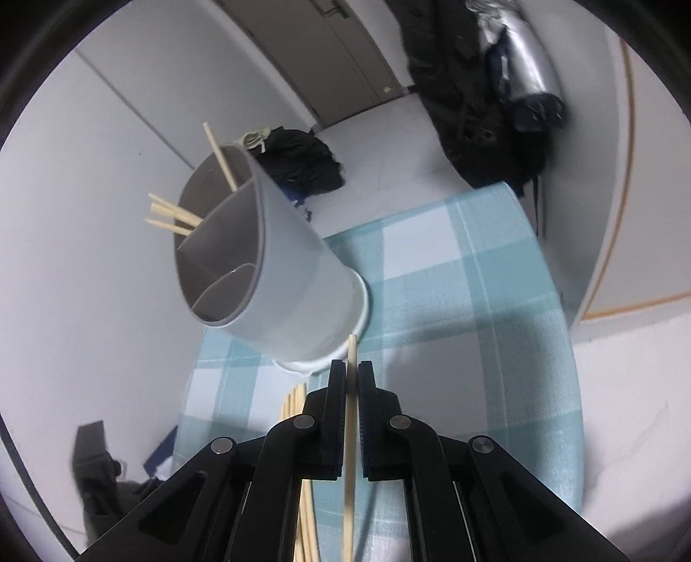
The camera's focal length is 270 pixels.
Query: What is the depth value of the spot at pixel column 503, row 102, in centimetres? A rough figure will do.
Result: 22 centimetres
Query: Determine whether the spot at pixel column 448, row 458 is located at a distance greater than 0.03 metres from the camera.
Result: yes
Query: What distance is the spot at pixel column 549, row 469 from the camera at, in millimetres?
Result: 99 millimetres
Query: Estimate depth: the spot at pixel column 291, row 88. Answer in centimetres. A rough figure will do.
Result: 177 centimetres
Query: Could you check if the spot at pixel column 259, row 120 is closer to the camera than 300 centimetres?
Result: yes
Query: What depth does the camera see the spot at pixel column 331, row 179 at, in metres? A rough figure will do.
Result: 1.25 metres
